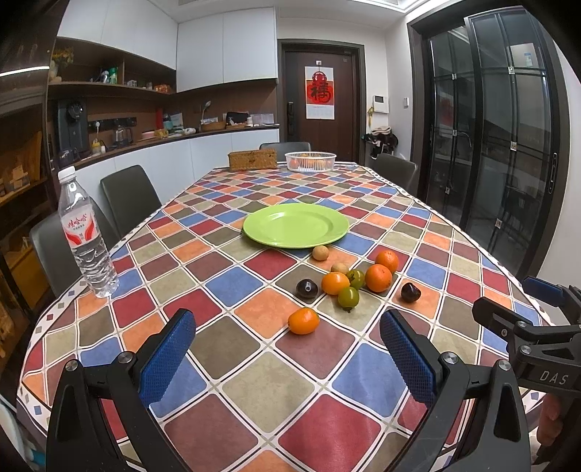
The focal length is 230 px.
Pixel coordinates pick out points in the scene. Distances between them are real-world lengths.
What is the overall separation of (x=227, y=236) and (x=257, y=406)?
0.35 meters

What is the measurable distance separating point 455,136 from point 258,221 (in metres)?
1.80

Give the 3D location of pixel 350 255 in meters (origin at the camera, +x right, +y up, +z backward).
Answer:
(0.106, -0.034, -0.387)

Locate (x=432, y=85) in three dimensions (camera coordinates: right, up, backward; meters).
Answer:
(1.295, 1.395, -1.394)

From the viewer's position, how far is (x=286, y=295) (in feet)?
0.99

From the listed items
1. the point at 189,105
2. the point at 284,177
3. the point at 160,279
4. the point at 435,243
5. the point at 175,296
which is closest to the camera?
the point at 175,296

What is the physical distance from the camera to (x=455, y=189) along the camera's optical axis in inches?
56.38

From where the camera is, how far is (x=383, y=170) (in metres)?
0.99

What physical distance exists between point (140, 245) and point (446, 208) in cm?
206.3

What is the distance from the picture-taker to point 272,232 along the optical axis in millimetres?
460

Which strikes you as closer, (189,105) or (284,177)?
(284,177)

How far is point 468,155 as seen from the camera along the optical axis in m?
1.21

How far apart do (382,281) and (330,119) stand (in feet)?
8.41

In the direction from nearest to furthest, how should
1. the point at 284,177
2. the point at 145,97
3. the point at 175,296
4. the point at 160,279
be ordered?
the point at 175,296 → the point at 160,279 → the point at 284,177 → the point at 145,97

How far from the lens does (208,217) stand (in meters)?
0.57

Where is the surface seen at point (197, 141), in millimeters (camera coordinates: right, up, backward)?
(-920, 960, -1976)

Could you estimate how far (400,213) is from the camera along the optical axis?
0.57m

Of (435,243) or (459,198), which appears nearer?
(435,243)

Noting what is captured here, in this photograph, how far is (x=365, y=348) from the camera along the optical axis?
0.710 feet

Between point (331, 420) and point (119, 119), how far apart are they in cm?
213.7

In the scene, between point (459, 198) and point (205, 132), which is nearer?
point (459, 198)

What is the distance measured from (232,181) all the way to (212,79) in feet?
5.17

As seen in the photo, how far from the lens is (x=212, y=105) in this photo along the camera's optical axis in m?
2.04
